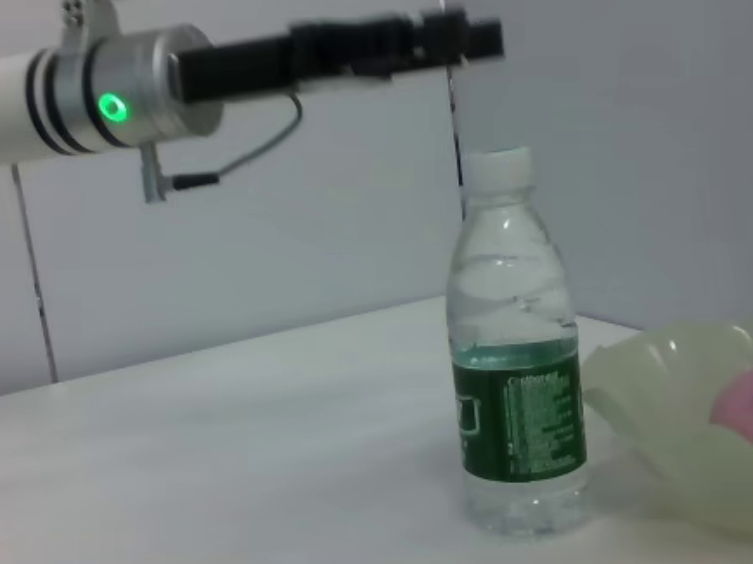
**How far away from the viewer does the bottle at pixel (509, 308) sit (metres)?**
approximately 0.464m

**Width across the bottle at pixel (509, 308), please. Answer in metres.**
approximately 0.058m

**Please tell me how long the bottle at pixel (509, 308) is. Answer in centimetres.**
approximately 17.7cm

